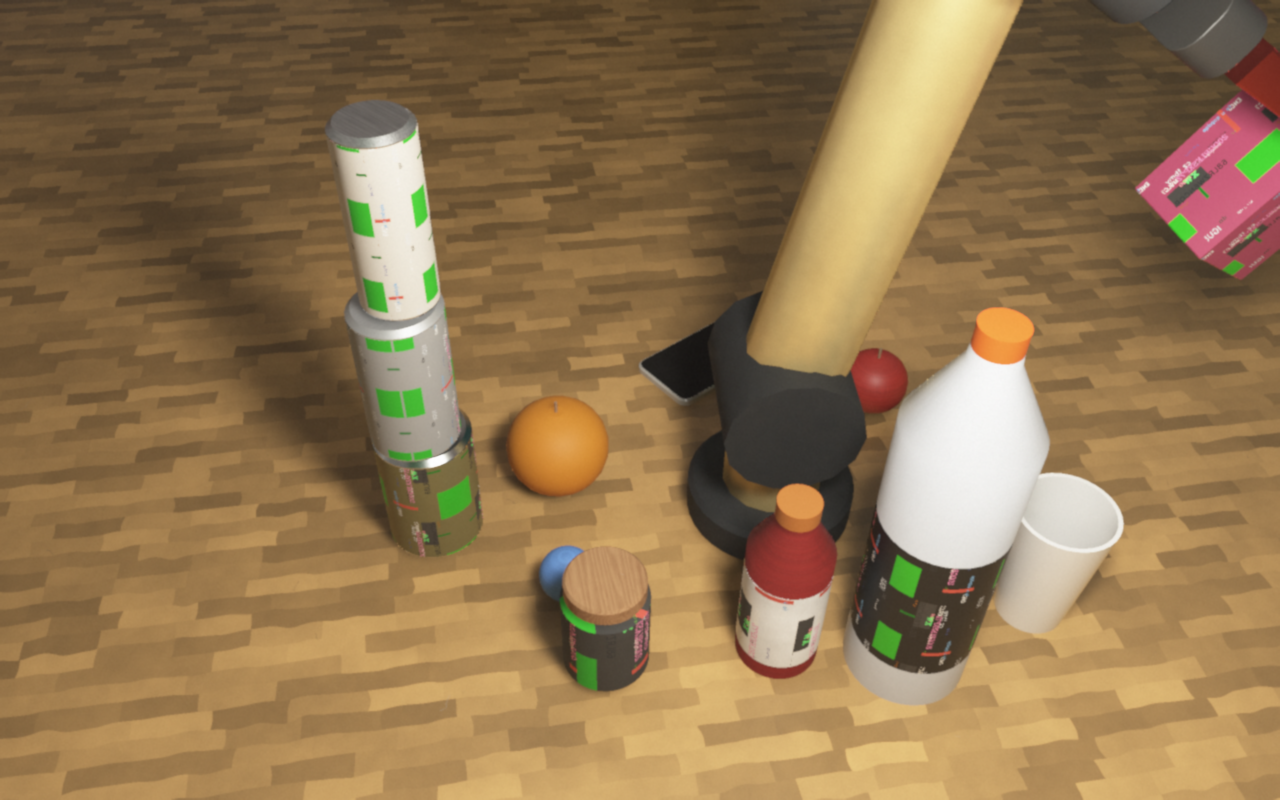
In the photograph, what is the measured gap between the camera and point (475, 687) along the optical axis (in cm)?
77.8

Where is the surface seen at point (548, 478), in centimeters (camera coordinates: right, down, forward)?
(-7.3, 6.2, 86.7)

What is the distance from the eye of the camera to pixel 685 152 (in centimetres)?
132.4

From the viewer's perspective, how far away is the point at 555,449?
86.0 centimetres

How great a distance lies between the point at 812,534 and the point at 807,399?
99mm

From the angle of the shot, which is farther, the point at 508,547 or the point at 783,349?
the point at 508,547

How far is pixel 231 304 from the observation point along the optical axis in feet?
3.589

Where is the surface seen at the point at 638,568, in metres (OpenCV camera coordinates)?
(-0.001, 0.114, 0.739)

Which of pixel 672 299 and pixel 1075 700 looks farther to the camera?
pixel 672 299

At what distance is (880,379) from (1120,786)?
1.223 feet

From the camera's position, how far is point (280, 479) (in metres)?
0.921

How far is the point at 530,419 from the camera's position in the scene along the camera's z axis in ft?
2.866

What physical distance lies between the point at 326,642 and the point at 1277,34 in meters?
1.578

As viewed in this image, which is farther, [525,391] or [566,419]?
[525,391]

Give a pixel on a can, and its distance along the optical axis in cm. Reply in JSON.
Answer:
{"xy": [434, 498], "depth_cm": 81.2}

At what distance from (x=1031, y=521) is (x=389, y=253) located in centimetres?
50.2

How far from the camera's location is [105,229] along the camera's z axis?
46.71 inches

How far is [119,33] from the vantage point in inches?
60.60
